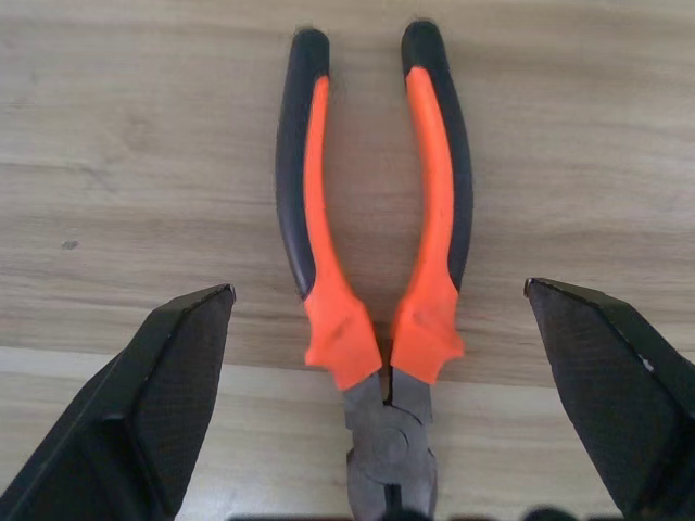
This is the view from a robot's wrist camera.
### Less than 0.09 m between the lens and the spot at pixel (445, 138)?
no

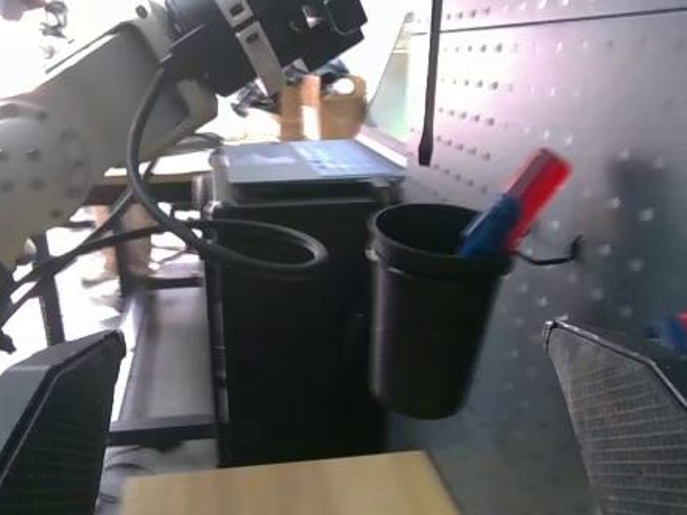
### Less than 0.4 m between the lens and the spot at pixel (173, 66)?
yes

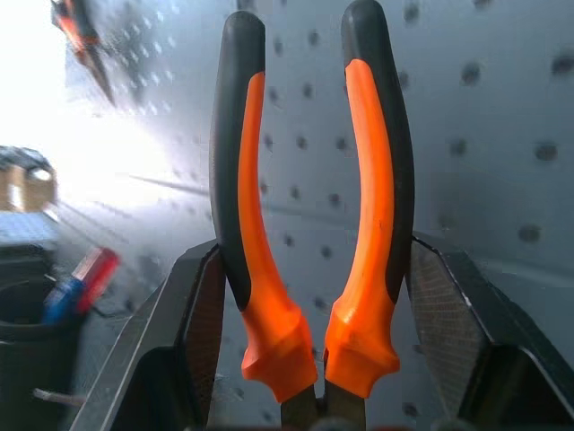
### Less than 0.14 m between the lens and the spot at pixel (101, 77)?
no

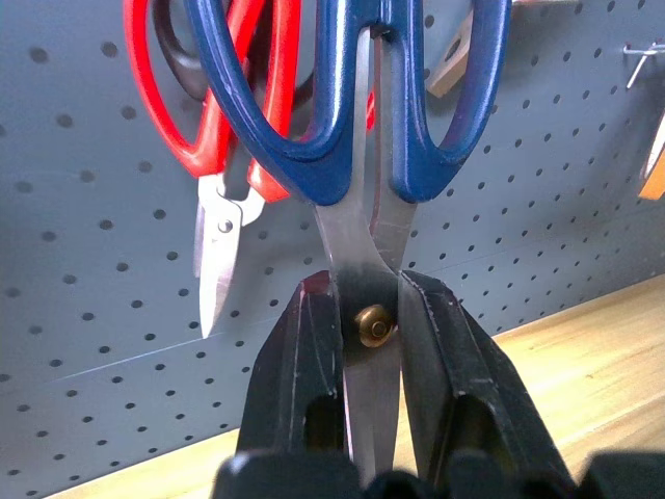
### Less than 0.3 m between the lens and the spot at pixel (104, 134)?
yes

